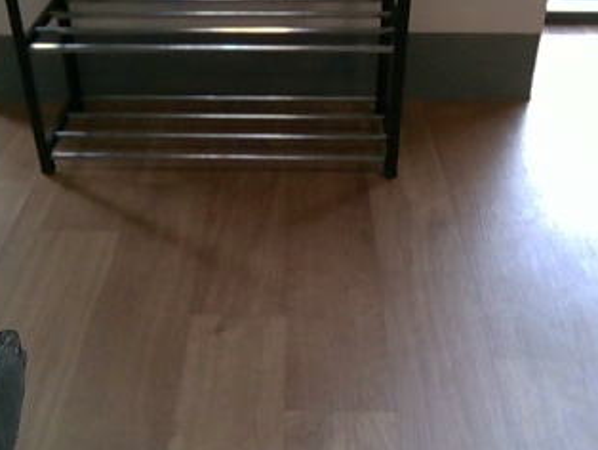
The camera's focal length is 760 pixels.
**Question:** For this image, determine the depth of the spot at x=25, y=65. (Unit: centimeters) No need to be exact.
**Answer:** 101

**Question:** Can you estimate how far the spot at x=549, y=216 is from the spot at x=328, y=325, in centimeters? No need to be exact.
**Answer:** 36

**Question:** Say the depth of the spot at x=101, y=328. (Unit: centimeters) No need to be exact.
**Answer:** 81

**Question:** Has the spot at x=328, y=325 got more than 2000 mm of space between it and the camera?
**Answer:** No

